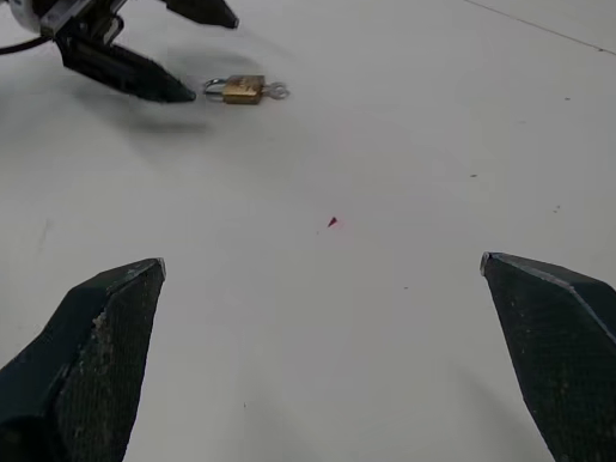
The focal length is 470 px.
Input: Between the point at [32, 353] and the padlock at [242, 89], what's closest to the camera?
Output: the point at [32, 353]
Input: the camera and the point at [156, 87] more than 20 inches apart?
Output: no
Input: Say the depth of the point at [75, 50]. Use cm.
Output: approx. 25.3 centimeters
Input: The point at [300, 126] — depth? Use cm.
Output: approx. 27.3 centimeters
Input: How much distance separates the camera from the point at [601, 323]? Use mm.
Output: approx. 69 millimeters
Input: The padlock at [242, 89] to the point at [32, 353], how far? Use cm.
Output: approx. 25.3 centimeters
